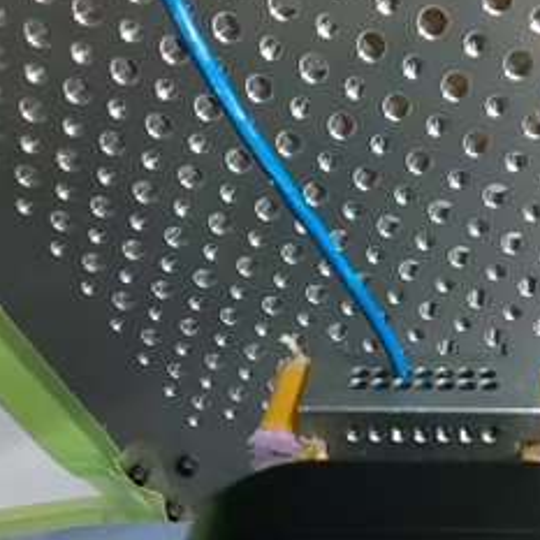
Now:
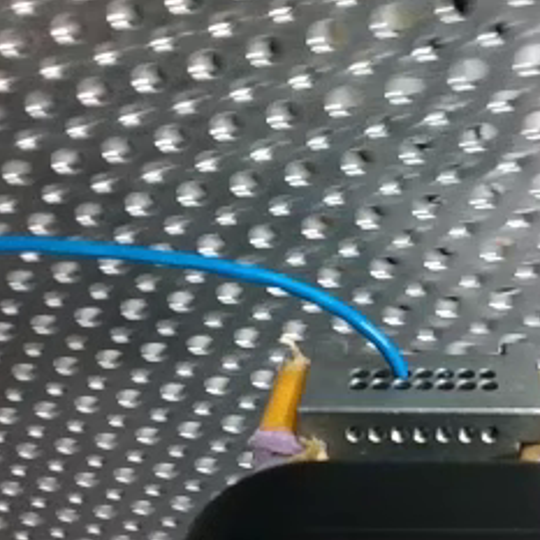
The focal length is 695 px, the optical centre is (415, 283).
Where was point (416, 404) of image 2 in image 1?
moved
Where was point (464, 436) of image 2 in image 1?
moved
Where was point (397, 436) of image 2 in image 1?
moved
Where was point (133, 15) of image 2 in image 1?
out of view
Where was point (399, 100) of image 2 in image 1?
out of view
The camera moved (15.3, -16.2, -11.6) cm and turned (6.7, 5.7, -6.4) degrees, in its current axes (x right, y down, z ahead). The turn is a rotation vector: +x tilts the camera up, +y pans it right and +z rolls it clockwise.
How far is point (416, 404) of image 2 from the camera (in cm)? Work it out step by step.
Same point in image 1: it moved, so can't triangulate
Depth by eye ≈ 11.5 cm
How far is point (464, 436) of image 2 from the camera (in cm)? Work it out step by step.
Same point in image 1: it moved, so can't triangulate
Depth by eye ≈ 11.7 cm
